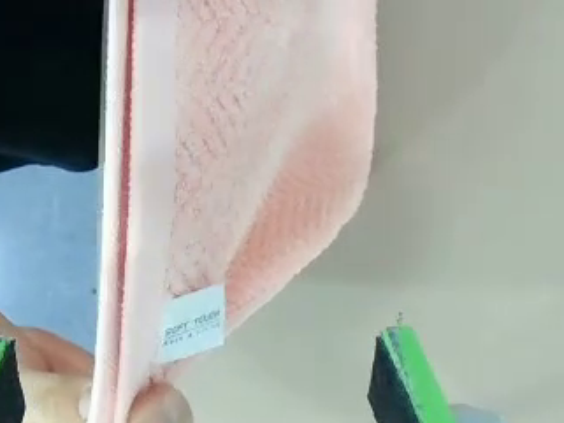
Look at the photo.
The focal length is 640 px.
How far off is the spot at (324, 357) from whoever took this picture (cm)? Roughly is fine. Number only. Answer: 63
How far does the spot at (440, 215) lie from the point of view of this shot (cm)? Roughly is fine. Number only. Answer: 56
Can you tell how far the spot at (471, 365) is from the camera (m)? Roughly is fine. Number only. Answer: 0.57
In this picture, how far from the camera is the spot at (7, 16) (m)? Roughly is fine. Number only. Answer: 0.54
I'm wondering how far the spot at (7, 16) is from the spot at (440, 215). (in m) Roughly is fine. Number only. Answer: 0.44
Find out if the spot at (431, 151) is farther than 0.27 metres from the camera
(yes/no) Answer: Yes.
